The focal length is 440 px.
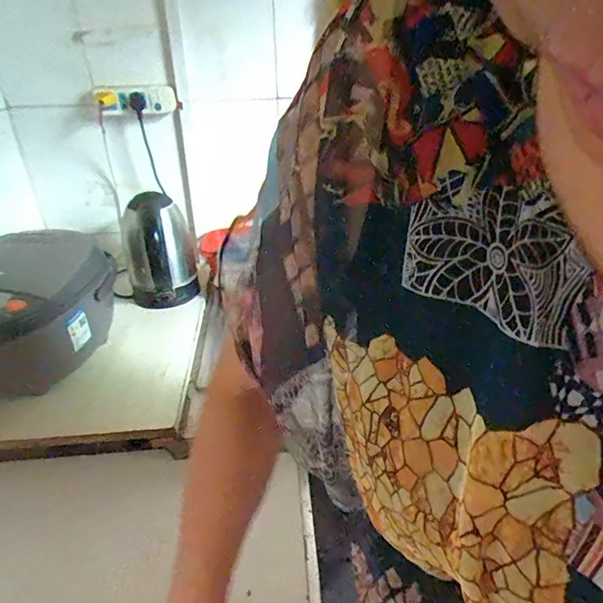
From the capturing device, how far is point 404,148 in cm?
18.0

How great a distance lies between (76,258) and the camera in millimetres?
825

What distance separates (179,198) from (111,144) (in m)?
0.24

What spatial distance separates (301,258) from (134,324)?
76.2 centimetres

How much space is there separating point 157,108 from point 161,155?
106mm

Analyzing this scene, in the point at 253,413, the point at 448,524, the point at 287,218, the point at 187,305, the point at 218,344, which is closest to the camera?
the point at 448,524

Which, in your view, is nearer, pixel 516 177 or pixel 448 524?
pixel 516 177

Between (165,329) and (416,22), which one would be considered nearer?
(416,22)

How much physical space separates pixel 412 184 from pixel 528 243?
0.05 meters

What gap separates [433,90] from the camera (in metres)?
0.17

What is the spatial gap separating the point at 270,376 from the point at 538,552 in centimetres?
18.2

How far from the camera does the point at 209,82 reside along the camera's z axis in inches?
39.92

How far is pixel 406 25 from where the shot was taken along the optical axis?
17.3 cm

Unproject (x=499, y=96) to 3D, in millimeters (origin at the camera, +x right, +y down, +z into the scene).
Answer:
(73, -76, 162)

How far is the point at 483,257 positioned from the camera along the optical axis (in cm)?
17.0

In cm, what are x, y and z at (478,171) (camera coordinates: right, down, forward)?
(6.7, -4.9, 16.6)

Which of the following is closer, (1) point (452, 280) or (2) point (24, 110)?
(1) point (452, 280)

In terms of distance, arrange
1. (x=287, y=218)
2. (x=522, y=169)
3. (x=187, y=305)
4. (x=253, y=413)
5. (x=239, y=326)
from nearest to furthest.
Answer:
(x=522, y=169) → (x=287, y=218) → (x=239, y=326) → (x=253, y=413) → (x=187, y=305)

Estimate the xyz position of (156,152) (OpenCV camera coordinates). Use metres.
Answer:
(-0.348, -0.358, 1.044)

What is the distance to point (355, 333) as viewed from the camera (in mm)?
214

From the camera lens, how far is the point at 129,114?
1.00 m

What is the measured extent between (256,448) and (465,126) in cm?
29.9

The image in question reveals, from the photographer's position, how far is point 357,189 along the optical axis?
0.19 metres
